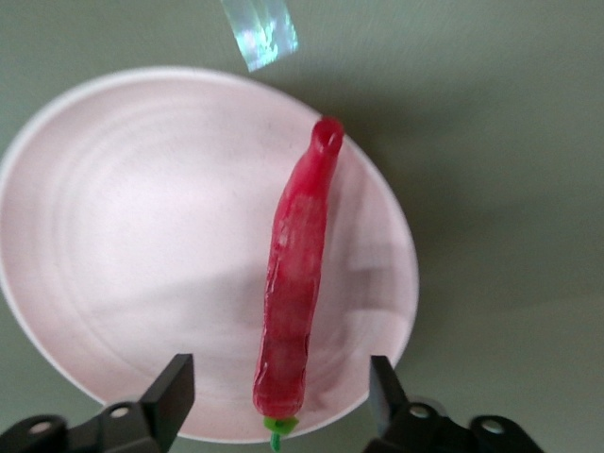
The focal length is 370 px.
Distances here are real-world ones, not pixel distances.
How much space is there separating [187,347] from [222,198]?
93 mm

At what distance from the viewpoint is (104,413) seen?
0.108 m

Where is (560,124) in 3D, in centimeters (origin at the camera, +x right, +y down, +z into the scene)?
(10.9, -4.5, 15.4)

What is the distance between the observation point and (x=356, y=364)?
0.622 ft

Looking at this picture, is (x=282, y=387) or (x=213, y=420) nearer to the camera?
(x=282, y=387)

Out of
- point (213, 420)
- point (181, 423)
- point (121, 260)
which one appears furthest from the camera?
point (213, 420)

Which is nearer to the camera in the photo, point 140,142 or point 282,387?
point 140,142

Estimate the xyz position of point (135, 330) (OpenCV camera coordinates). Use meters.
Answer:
(-0.093, 0.055, 0.200)

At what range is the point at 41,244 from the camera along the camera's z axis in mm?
175

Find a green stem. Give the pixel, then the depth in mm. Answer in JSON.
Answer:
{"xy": [280, 426], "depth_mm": 195}

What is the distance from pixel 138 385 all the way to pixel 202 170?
0.427 ft

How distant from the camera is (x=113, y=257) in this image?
0.185 meters

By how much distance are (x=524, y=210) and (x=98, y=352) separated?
23.0 cm

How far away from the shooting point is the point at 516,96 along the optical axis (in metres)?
0.152

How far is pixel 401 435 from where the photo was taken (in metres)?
0.095

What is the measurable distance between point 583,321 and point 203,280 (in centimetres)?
20.1

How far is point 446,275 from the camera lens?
0.186m

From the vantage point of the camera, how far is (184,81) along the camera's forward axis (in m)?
0.142

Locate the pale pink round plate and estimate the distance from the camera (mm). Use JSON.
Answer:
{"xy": [113, 236], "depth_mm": 181}
